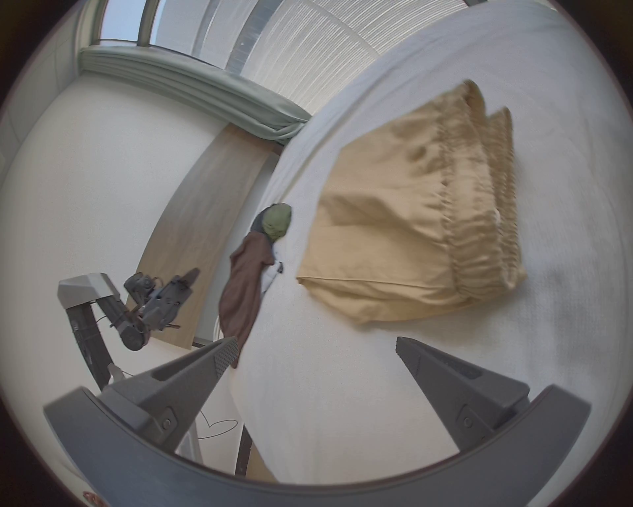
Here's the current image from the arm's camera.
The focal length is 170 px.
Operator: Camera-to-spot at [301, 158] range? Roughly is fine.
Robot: about 614 mm
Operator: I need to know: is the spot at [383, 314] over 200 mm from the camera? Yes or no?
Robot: no
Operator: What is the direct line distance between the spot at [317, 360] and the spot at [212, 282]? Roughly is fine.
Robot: about 837 mm
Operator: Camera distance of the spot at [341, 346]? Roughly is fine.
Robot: about 172 mm
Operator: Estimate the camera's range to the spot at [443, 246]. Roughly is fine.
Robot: about 86 mm
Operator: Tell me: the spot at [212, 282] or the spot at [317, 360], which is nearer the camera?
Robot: the spot at [317, 360]
